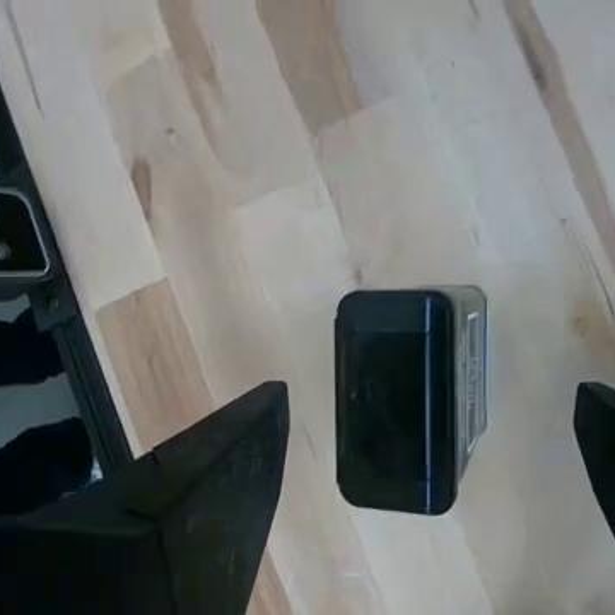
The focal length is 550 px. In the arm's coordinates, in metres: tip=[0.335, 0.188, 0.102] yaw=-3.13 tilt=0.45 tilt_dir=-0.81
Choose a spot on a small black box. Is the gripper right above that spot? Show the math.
Small black box: pixel (407, 398)
Spot straight below the gripper: (469, 375)
Error right in the image ≈ -0.013 m
Error up in the image ≈ -0.005 m
Image right, in the arm's axes = (cos(yaw), sin(yaw)) = (cos(-3.13), sin(-3.13)) = (-1.000, -0.012)
Image up, in the arm's axes = (-sin(yaw), cos(yaw)) = (0.012, -1.000)
Move = error right · image right + error up · image up = -0.013 · (-1.000, -0.012) + (-0.005) · (0.012, -1.000) = (0.013, 0.005) m
Target = tip + move = (0.335, 0.188) + (0.013, 0.005) = (0.348, 0.193) m
Distance to move = √(0.013² + 0.005²) = 0.014 m
Lined up (within 0.02 m)? 0.014 < 0.02, so yes
